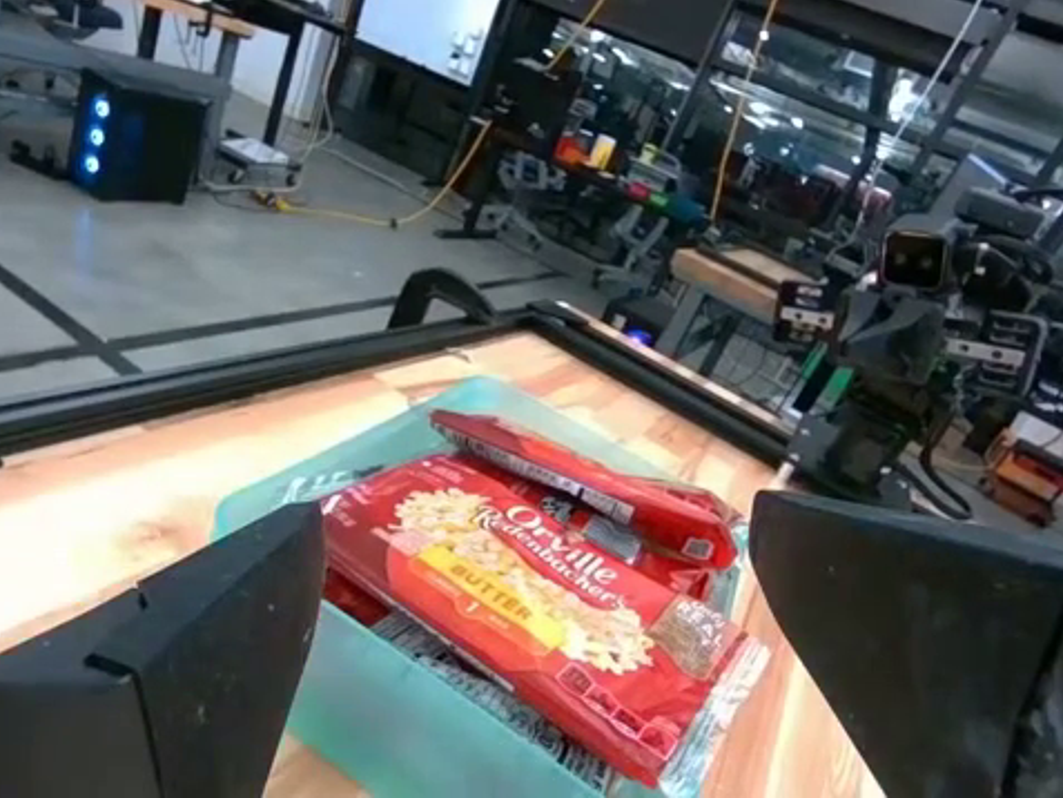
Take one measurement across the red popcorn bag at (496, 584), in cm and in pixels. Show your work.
True size ≈ 16.4 cm
Opposite edges: (345, 490), (723, 727)
Apparent size = √((723 − 345)² + (727 − 490)²) = 446 px
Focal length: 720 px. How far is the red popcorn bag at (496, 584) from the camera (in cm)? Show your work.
Distance = focal length × true size / apparent size = 720 × 16.4 / 446 = 26.5 cm
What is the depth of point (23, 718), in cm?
4.9
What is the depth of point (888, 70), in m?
3.19
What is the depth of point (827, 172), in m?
3.33
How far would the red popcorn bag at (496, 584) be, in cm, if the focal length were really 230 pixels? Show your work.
Distance = focal length × true size / apparent size = 230 × 16.4 / 446 = 8.5 cm
